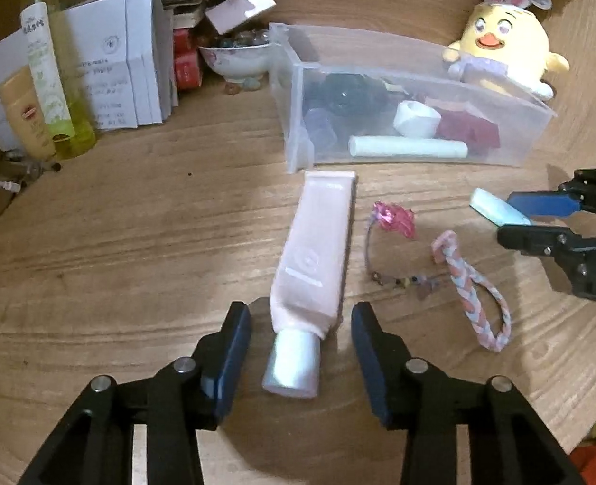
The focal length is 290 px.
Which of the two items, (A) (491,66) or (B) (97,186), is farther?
(A) (491,66)

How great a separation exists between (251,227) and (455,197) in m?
0.149

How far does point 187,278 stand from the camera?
0.467 feet

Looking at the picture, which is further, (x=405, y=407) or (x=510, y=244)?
(x=510, y=244)

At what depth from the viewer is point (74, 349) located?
0.110 metres

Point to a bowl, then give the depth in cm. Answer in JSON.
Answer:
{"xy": [235, 57], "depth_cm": 25.9}

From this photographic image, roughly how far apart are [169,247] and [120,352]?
0.066m

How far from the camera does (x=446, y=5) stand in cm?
30.9

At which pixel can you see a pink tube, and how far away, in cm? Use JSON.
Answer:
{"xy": [315, 257], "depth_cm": 14.0}

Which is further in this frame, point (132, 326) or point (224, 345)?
point (132, 326)

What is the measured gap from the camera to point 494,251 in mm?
162

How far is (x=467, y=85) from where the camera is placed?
0.158m

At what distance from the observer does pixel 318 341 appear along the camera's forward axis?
11.3 centimetres

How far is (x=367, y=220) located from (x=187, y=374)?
0.135m

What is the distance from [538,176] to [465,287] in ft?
0.773

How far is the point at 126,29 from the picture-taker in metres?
0.161

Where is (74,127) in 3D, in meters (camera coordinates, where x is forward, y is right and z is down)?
(0.195, -0.207, -0.105)

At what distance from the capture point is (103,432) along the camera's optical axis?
1.82 inches

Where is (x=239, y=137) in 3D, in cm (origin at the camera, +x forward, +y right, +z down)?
(22.7, -4.8, -8.6)
